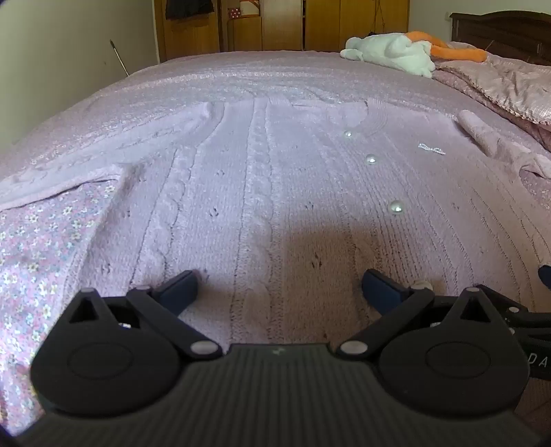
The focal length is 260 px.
Give me the range from the camera to the spot at pixel 179,257. Use metres. Return JSON.
Answer:
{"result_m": 0.159}
The spot at pixel 179,85 is it farther from camera than the spot at pixel 380,30? Return JSON.
Answer:
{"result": false}
How much larger is the depth of the spot at pixel 95,78 than that of the spot at pixel 285,326, in metres? Return JSON.
Answer:
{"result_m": 1.613}
I need the actual distance from the spot at pixel 95,78 to the spot at pixel 179,85, not the on-screen one. Use metres. Return JSON.
Answer:
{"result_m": 2.147}
Where along the depth axis is the spot at pixel 455,249, counting from the camera, in metres? Return JSON.
Answer:
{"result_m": 0.161}
